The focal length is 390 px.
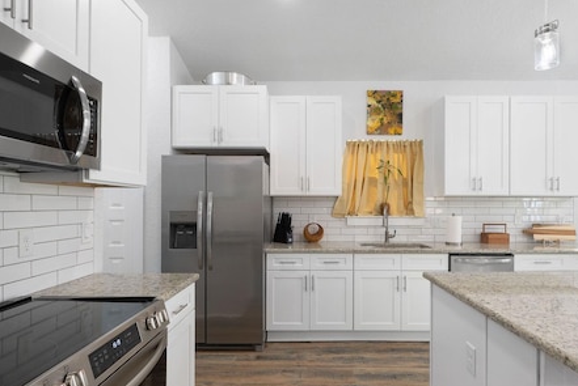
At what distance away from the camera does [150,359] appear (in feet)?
4.68

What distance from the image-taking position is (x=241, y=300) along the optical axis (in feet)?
11.1

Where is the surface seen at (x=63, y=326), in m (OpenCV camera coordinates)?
(-0.72, 0.43, 1.27)

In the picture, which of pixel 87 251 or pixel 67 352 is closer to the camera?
pixel 67 352

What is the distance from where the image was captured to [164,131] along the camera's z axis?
3679 mm

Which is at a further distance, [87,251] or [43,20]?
[87,251]

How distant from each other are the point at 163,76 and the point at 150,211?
1253 mm

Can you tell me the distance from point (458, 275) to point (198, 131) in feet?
8.62

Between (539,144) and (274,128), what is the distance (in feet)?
8.70

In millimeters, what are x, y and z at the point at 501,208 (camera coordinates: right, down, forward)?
(2312, 176, 4127)

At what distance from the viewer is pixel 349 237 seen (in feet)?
13.9

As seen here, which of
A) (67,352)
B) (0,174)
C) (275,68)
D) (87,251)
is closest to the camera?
(67,352)

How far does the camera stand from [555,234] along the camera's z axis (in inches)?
152

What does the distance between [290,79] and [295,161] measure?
100 centimetres

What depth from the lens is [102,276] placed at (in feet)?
6.98

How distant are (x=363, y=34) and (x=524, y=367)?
10.3 ft

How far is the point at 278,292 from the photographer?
3.56m

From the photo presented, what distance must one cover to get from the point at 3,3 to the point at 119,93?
0.76 m

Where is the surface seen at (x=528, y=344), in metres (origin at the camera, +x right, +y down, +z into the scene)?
(0.75, 0.47, 1.17)

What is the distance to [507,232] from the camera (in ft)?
13.5

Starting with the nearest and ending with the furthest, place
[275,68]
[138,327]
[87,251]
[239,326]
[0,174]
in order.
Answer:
[138,327] < [0,174] < [87,251] < [239,326] < [275,68]

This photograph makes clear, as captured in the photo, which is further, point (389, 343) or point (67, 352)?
point (389, 343)

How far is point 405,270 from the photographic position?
355 cm
